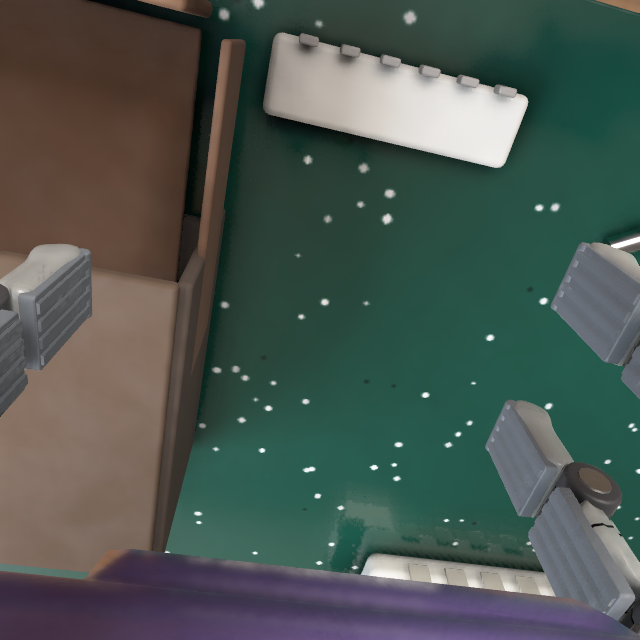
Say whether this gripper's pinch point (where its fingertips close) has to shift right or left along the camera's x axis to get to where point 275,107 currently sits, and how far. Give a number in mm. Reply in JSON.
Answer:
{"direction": "left", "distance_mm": 27}

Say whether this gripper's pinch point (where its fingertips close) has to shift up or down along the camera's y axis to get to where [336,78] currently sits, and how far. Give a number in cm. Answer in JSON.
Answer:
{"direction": "up", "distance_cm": 14.2}

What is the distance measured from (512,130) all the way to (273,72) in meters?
0.152

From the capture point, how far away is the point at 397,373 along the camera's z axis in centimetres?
42.2

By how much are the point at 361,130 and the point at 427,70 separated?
50 mm

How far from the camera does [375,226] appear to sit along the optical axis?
1.178 ft

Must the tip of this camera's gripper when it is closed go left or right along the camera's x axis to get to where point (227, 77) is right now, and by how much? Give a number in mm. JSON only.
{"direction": "left", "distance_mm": 42}

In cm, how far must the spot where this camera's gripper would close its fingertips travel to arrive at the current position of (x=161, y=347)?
12.9

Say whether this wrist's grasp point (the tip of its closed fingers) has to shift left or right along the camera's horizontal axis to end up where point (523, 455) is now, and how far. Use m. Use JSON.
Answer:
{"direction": "right", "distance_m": 0.060}

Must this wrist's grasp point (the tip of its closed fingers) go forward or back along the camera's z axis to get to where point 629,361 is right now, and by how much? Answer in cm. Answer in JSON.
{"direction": "back", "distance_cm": 2.9}

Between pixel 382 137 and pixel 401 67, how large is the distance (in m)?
0.040

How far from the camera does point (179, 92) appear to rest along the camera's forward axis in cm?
29.4

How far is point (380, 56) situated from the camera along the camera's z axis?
307mm

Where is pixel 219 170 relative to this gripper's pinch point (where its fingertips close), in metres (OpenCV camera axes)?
(-0.052, -0.078, 0.115)

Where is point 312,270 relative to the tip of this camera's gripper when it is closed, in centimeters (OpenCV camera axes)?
(-0.5, -3.7, 22.7)

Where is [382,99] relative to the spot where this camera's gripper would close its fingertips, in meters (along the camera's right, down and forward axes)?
(0.038, -0.133, 0.157)

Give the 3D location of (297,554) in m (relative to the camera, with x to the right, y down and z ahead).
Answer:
(-0.024, 0.247, 0.530)

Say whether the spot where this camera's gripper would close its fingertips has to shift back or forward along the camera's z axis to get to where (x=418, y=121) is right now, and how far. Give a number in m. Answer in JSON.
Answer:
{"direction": "forward", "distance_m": 0.164}

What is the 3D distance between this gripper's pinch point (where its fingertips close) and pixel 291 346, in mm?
260

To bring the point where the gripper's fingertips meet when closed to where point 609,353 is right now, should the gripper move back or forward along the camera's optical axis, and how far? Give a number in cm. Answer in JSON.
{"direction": "back", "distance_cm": 2.9}
